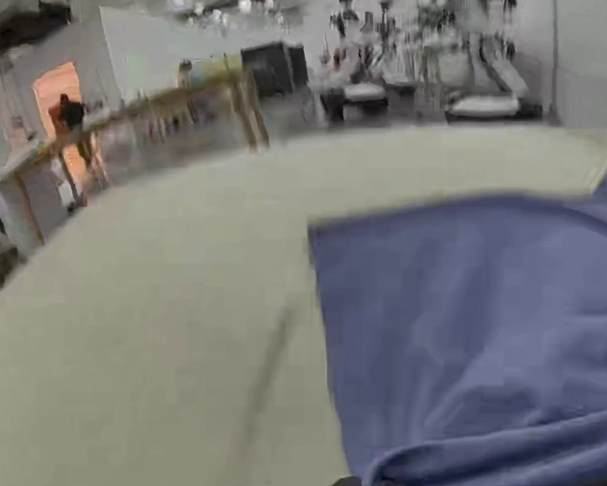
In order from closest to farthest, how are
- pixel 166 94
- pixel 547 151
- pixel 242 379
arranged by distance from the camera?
pixel 242 379 < pixel 547 151 < pixel 166 94

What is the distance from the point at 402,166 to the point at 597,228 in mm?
347

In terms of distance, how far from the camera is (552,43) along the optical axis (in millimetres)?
2469

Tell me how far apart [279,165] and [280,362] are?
564mm

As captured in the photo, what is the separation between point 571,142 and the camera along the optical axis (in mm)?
672

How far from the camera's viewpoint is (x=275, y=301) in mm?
338

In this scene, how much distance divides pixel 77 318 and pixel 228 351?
0.927ft

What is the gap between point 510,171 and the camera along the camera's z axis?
0.532 m

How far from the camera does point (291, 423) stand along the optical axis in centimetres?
21.8

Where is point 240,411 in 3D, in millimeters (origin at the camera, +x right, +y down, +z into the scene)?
(-50, 120, 235)

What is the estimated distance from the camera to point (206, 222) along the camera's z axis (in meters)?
0.565

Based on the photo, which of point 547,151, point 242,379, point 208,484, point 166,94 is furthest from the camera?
point 166,94

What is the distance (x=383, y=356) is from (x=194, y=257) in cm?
30.9

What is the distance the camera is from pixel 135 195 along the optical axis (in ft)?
2.988

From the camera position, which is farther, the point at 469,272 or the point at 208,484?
the point at 469,272

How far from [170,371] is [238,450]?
4.45 inches

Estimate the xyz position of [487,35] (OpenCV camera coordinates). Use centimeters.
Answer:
(118.4, -156.3, 204.0)

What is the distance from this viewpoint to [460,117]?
2287 millimetres

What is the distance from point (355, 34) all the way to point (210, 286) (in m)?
3.702

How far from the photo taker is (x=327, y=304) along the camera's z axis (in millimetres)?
316

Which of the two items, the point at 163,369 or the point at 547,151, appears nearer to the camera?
the point at 163,369

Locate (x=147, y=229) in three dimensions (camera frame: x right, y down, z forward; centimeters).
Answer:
(-29.4, -3.7, 63.5)
